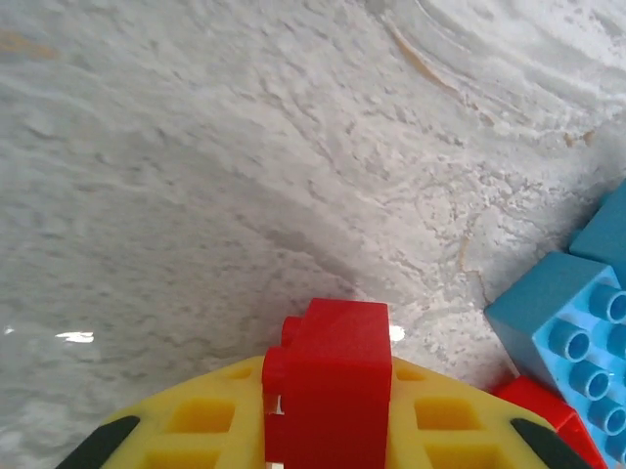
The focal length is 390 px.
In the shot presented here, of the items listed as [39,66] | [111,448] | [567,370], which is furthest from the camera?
[567,370]

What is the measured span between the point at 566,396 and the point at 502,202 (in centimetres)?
5.8

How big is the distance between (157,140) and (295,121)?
0.032m

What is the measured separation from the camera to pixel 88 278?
3.36 inches

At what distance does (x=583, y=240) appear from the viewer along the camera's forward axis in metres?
0.116

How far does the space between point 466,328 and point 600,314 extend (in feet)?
0.115

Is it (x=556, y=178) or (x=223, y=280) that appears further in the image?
(x=556, y=178)

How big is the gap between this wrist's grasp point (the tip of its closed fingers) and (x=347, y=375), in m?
0.027

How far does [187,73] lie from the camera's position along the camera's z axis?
0.276 feet

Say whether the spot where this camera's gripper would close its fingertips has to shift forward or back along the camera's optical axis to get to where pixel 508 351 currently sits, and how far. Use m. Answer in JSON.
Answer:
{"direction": "forward", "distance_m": 0.030}

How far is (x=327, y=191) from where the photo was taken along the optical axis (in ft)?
0.321

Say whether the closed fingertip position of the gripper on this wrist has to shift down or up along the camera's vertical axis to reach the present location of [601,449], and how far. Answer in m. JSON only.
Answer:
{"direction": "down", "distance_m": 0.031}

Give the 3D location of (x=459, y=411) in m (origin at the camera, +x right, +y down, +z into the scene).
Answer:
(0.026, 0.032, 0.069)

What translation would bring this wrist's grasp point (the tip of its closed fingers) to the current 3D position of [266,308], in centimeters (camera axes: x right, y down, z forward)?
(-1.4, -1.6, 0.6)

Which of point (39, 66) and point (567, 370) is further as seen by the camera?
point (567, 370)

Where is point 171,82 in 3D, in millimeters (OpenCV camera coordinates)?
(-32, -33, 83)

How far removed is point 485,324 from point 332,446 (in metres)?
0.071

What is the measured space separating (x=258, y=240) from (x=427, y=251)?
48 mm

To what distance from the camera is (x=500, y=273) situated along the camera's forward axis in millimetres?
118

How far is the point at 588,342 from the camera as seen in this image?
10.1 cm

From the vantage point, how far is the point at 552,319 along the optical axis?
10.3cm

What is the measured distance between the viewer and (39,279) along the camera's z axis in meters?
0.083

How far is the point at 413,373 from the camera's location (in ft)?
0.260

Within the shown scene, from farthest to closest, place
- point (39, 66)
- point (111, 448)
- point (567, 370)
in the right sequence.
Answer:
1. point (567, 370)
2. point (39, 66)
3. point (111, 448)

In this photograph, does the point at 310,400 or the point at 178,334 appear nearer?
the point at 310,400

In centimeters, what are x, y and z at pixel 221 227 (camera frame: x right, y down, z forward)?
(-2.3, -0.2, 9.2)

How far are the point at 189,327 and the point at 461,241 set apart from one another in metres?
0.079
